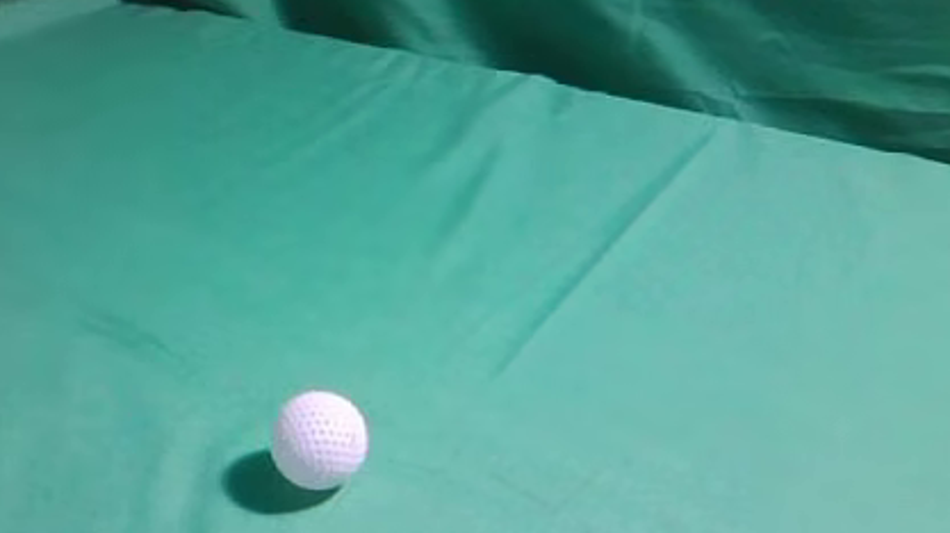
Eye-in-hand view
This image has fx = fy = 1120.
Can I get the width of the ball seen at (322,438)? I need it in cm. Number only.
3.8
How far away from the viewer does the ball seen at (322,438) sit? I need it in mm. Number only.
428
